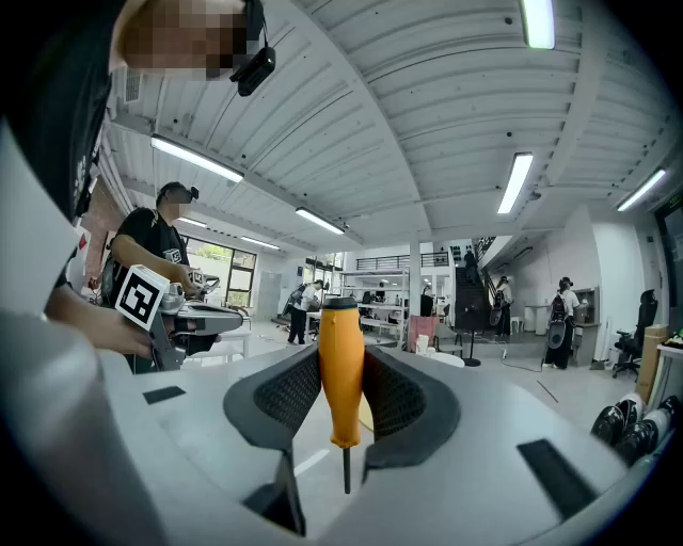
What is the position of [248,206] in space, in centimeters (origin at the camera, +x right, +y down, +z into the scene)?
(-212.2, -144.4, 326.9)

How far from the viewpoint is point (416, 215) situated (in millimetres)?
3172

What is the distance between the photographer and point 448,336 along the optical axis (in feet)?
8.290

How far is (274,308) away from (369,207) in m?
5.060

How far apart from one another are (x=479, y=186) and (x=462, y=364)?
251.6cm

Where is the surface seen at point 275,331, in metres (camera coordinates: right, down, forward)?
(-2.004, 1.881, 4.600)

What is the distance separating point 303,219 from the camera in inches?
150.57

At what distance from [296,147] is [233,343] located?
2467 mm

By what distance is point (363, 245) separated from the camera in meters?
4.837

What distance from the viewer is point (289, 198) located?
2.780m

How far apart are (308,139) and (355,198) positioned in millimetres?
1427

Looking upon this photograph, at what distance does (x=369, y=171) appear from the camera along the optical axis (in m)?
2.111

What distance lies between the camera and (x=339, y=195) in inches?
109.70

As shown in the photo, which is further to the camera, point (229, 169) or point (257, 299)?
point (257, 299)

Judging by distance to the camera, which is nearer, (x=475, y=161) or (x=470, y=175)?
(x=475, y=161)

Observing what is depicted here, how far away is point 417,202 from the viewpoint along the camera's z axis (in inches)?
91.63

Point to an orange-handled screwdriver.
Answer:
(342, 373)

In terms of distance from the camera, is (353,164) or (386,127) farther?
(353,164)
